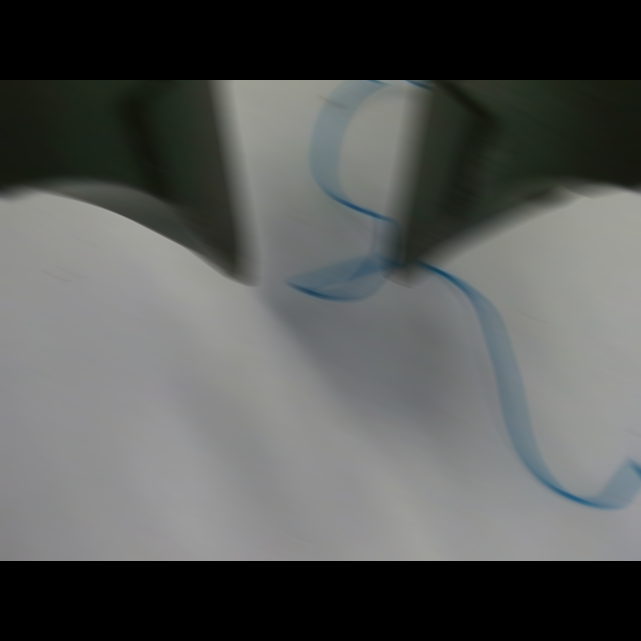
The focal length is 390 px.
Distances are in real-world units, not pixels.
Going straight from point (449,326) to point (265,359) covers 3.2 inches.
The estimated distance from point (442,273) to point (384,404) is 2.5 inches.
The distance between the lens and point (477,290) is 6.8 inches.
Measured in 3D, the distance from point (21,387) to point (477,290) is 7.6 inches.
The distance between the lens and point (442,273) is 6.8 inches.
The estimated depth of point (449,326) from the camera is 6.7 inches.
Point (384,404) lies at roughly 6.3 inches from the camera.
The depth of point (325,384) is 6.3 inches.
